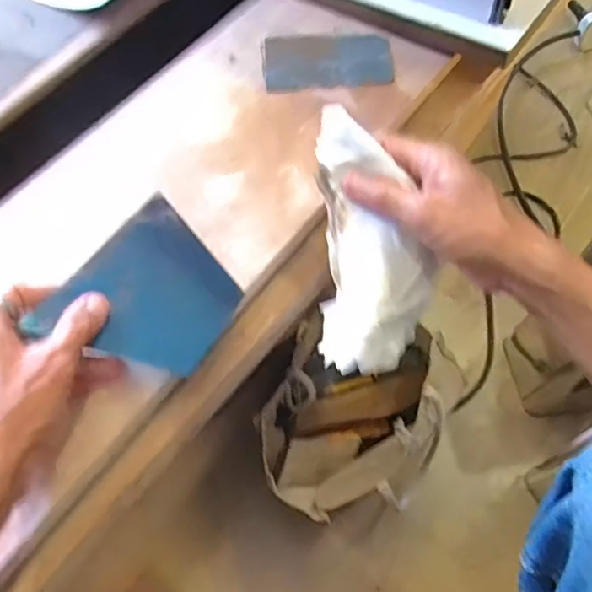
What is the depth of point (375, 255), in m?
0.384
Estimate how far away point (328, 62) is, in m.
0.543
